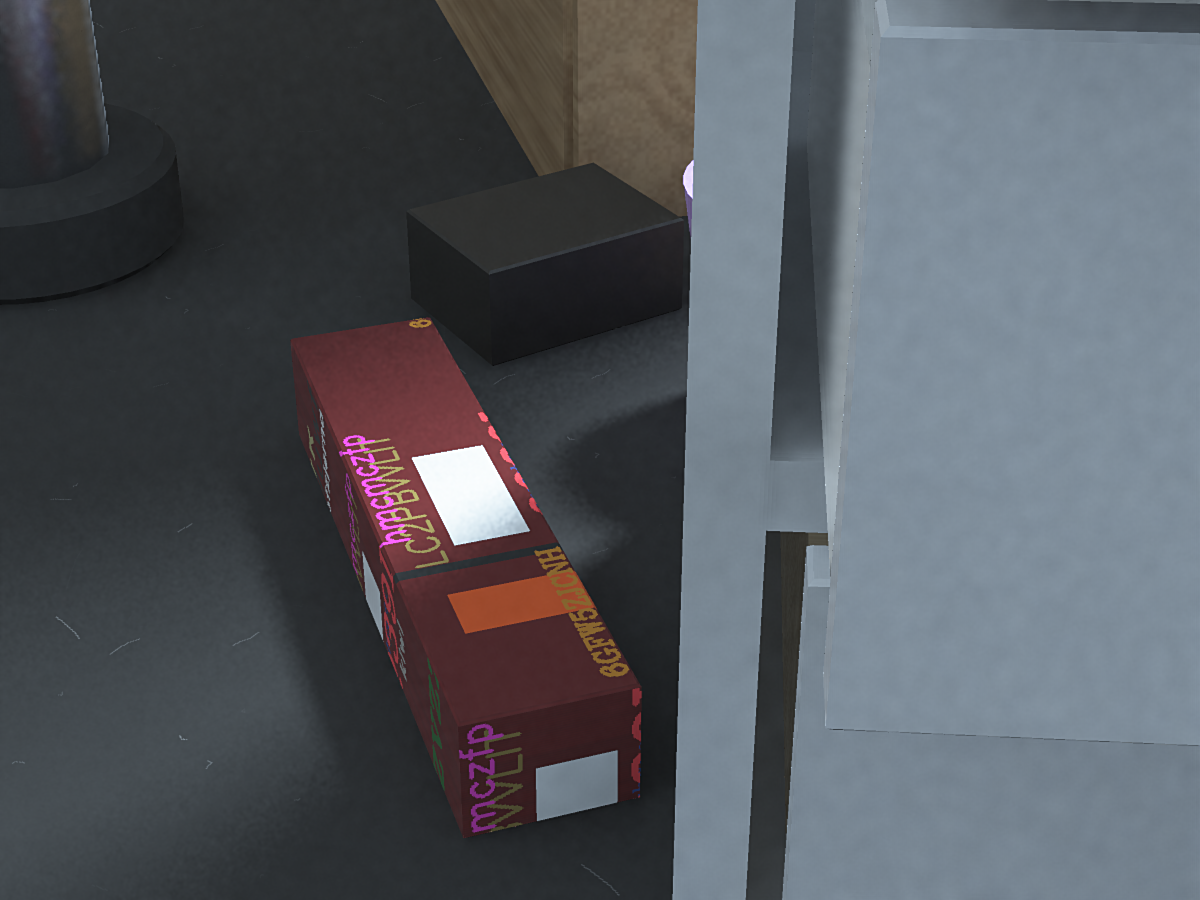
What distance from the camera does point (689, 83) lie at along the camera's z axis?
2.314 ft

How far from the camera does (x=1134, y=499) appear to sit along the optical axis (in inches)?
9.75

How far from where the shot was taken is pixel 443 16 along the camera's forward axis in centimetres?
92.1

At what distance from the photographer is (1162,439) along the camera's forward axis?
0.243 meters

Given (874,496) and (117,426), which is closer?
(874,496)

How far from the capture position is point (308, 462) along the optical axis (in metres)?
0.585

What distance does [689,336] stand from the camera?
0.322m

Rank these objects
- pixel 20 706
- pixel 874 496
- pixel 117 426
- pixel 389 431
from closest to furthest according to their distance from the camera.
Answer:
pixel 874 496 → pixel 20 706 → pixel 389 431 → pixel 117 426

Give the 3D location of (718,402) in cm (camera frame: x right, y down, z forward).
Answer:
(2.0, -0.8, 32.8)

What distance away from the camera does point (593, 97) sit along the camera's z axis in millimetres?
698

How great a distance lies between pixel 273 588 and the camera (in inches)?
20.87

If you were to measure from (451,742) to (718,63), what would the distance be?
197 mm

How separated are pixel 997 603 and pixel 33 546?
1.176 ft

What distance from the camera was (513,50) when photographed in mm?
778

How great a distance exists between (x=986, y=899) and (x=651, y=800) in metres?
0.109

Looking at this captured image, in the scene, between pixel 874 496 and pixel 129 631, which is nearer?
pixel 874 496

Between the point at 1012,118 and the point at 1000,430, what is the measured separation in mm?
42

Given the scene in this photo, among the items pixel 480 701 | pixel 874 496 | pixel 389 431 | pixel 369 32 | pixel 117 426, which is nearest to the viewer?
pixel 874 496

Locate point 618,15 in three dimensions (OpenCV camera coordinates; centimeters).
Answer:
(0.7, -15.3, 68.5)

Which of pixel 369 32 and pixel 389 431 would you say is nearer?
pixel 389 431

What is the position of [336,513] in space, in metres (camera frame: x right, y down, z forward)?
(-0.074, 0.018, 0.550)

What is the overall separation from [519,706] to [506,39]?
1.378 ft

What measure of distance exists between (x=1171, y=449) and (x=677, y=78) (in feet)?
1.577
